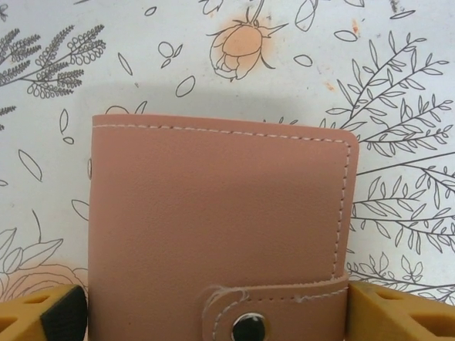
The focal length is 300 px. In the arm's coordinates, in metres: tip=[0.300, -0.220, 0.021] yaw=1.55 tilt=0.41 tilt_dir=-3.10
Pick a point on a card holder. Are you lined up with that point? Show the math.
Card holder: at (216, 232)
Where the gripper would land: (211, 298)
Gap right in the image ≈ 0.002 m
Gap up in the image ≈ 0.024 m
Image right, in the arm's axes = (cos(yaw), sin(yaw)) = (cos(1.55), sin(1.55)) = (0.021, 1.000)
Image up, in the arm's axes = (-sin(yaw), cos(yaw)) = (-1.000, 0.021)
Move = gap right · image right + gap up · image up = 0.002 · (0.021, 1.000) + 0.024 · (-1.000, 0.021) = (-0.024, 0.003) m
Target = tip + move = (0.300, -0.220) + (-0.024, 0.003) = (0.276, -0.217) m
Length of the move = √((-0.024)² + 0.003²) = 0.024 m
Lined up (within 0.02 m)? 0.024 ≥ 0.02, so no
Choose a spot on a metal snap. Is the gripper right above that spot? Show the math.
Metal snap: at (248, 332)
Where the gripper would land: (211, 298)
Gap right in the image ≈ 0.009 m
Gap up in the image ≈ 0.001 m
Image right, in the arm's axes = (cos(yaw), sin(yaw)) = (cos(1.55), sin(1.55)) = (0.021, 1.000)
Image up, in the arm's axes = (-sin(yaw), cos(yaw)) = (-1.000, 0.021)
Move = gap right · image right + gap up · image up = 0.009 · (0.021, 1.000) + 0.001 · (-1.000, 0.021) = (-0.001, 0.009) m
Target = tip + move = (0.300, -0.220) + (-0.001, 0.009) = (0.299, -0.211) m
Length of the move = √((-0.001)² + 0.009²) = 0.009 m
Lined up (within 0.02 m)? 0.009 < 0.02, so yes
